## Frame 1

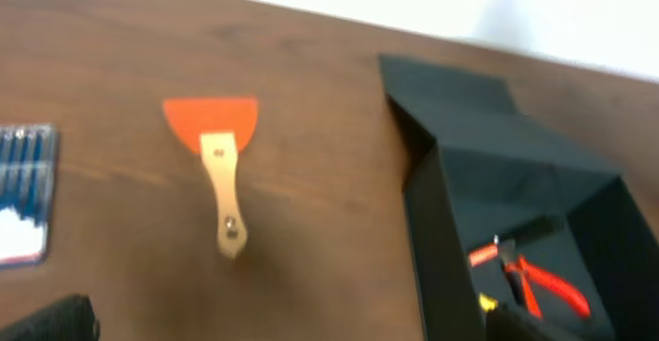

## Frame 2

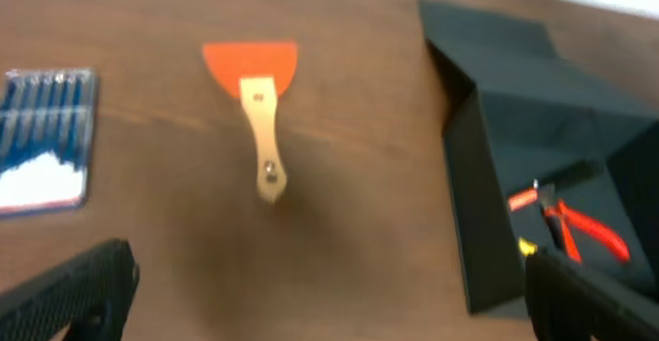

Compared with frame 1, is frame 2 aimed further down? Yes
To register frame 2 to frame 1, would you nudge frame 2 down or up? Down
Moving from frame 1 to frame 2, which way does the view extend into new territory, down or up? Down
